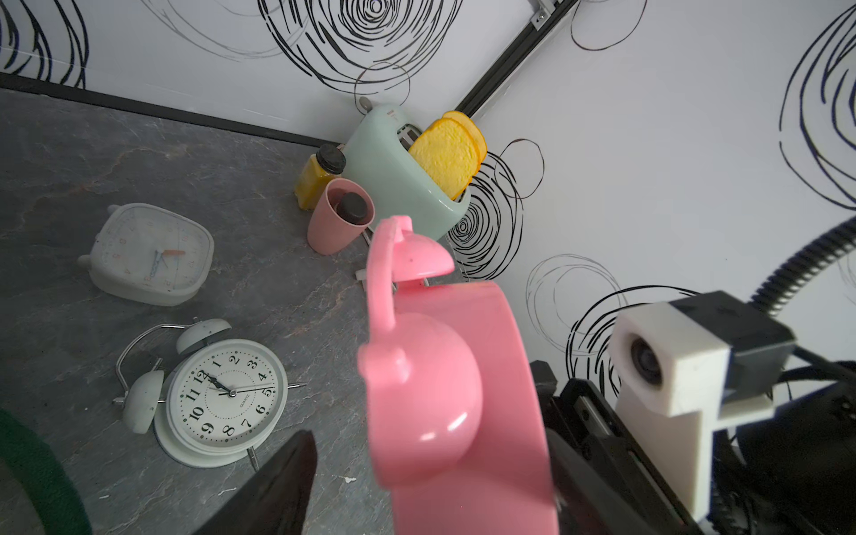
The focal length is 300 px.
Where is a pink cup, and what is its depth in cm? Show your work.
Pixel: (331, 232)
Edges: (315, 207), (362, 230)
Apparent size = √((362 − 315)² + (230 − 207)²) = 52 px
Actual size ≈ 7.4 cm
Depth = focal length × actual size / apparent size = 300 × 7.4 / 52 = 42.7 cm
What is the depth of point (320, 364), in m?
0.414
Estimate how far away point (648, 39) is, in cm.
50.4
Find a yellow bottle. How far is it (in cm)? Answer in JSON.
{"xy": [325, 166], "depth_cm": 44.2}
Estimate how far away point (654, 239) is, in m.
0.522
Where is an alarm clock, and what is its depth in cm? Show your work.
Pixel: (147, 262)
Edges: (130, 299), (164, 209)
Apparent size = √((164 − 130)² + (299 − 209)²) = 96 px
Actual size ≈ 9.5 cm
Depth = focal length × actual size / apparent size = 300 × 9.5 / 96 = 29.7 cm
